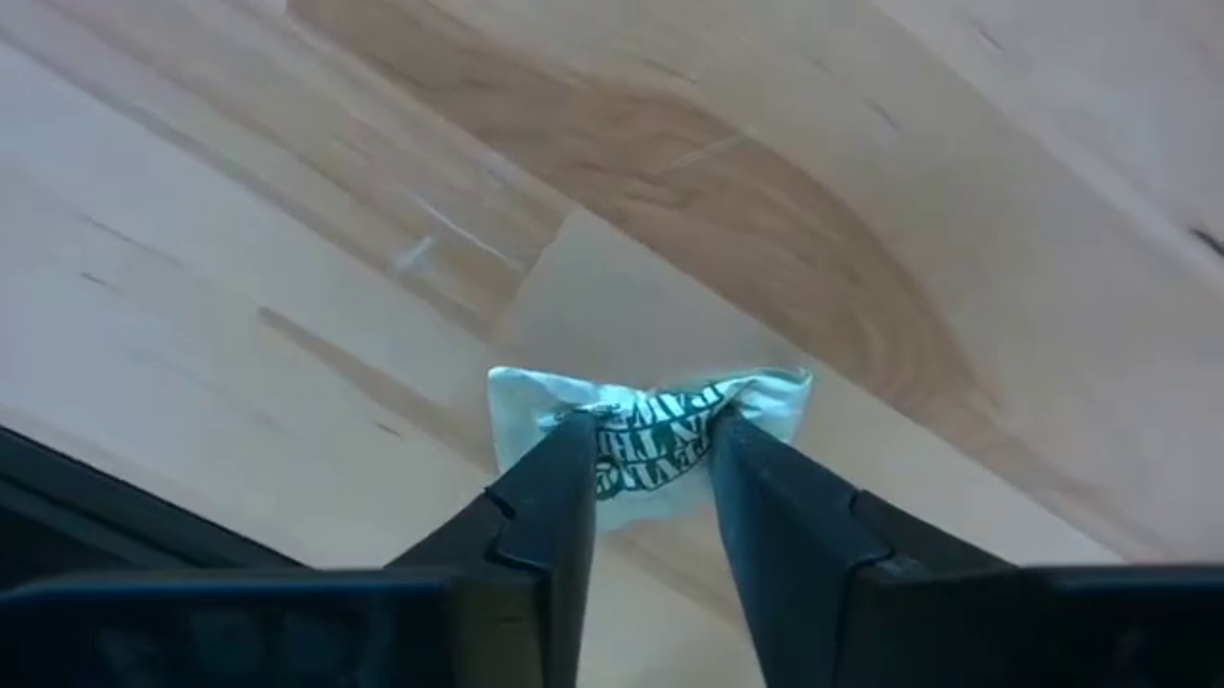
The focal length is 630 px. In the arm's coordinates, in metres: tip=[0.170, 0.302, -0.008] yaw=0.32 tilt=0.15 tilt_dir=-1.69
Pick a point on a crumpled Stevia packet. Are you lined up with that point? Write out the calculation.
Crumpled Stevia packet: pixel (651, 413)
Where the gripper would land: (669, 448)
Gap right in the image ≈ -0.003 m
Gap up in the image ≈ 0.007 m
Image right, in the arm's axes = (cos(yaw), sin(yaw)) = (cos(0.32), sin(0.32)) = (0.949, 0.315)
Image up, in the arm's axes = (-sin(yaw), cos(yaw)) = (-0.315, 0.949)
Move = gap right × image right + gap up × image up = -0.003 × (0.949, 0.315) + 0.007 × (-0.315, 0.949) = (-0.005, 0.006) m
Goal = tip + move = (0.170, 0.302) + (-0.005, 0.006) = (0.165, 0.308) m
Length of the move = √((-0.005)² + 0.006²) = 0.008 m
Lined up (within 0.02 m)? 0.008 < 0.02, so yes
